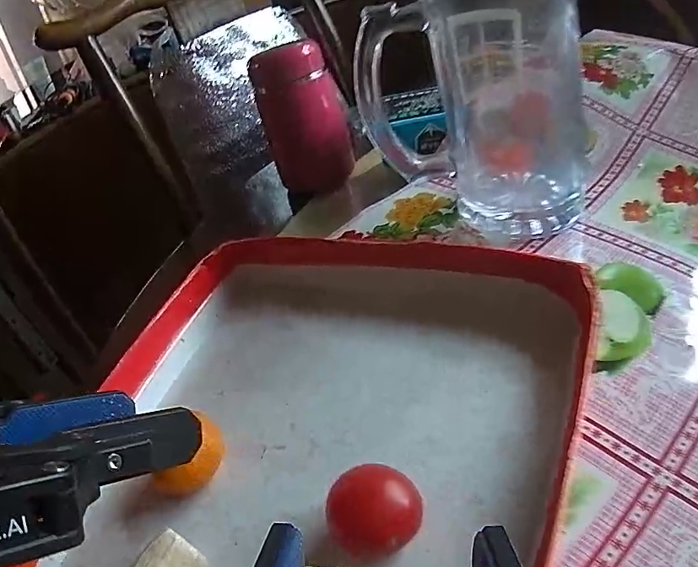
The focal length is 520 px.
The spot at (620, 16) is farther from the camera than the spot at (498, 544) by 120.0 cm.
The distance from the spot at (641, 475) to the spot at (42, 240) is 115.7 cm.
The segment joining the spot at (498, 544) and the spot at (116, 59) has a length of 134.6 cm.
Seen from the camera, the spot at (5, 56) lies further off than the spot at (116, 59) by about 243.7 cm.
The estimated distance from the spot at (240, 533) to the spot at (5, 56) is 503.7 cm.
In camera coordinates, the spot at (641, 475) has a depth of 15.9 cm.
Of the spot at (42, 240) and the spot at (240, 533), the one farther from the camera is the spot at (42, 240).
